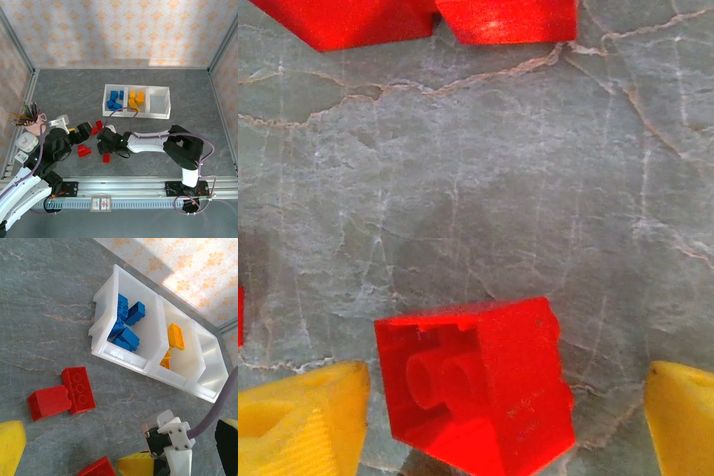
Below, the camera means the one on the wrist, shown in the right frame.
Q: how far are the fingertips from the red lego at (474, 382) (mm)?
-> 16 millimetres.
